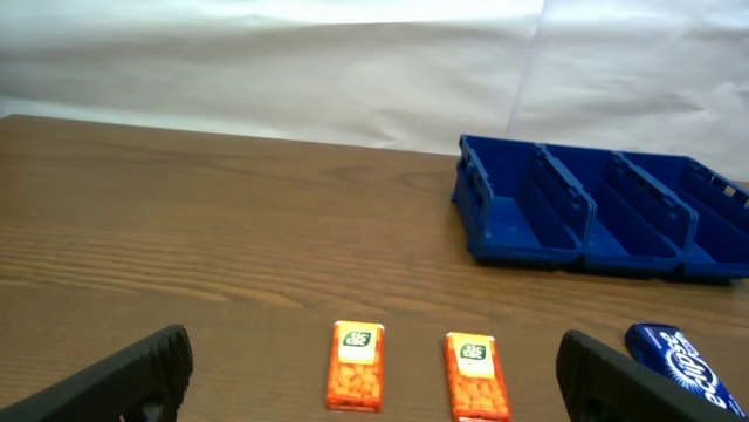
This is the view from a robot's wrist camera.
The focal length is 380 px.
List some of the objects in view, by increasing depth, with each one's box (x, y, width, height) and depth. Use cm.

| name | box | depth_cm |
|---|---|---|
| orange tic tac box | [327, 321, 57, 92] | 25.5 |
| orange tic tac box | [446, 333, 65, 89] | 26.1 |
| blue plastic bin | [547, 145, 148, 128] | 40.7 |
| blue plastic bin | [625, 152, 124, 126] | 40.9 |
| blue plastic bin | [453, 135, 140, 130] | 49.5 |

